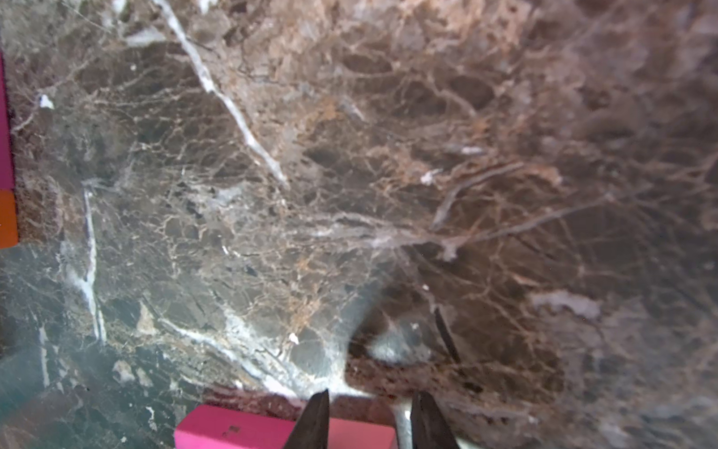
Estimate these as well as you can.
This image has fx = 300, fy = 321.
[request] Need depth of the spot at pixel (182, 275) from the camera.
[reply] approx. 125 millimetres
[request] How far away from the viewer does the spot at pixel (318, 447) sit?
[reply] approx. 73 millimetres
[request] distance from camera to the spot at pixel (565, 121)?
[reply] approx. 70 millimetres
